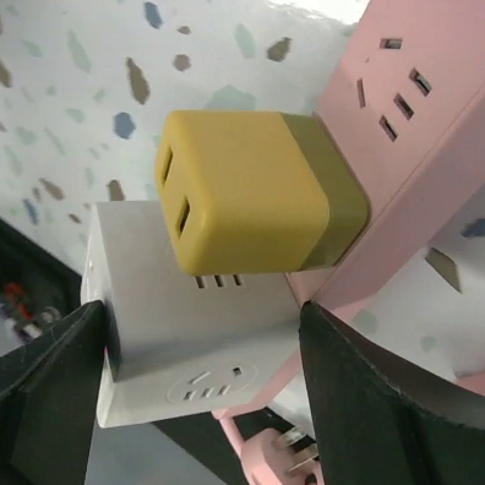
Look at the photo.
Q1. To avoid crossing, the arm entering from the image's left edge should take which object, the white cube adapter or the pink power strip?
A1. the white cube adapter

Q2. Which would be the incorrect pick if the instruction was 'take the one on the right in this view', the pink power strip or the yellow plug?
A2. the yellow plug

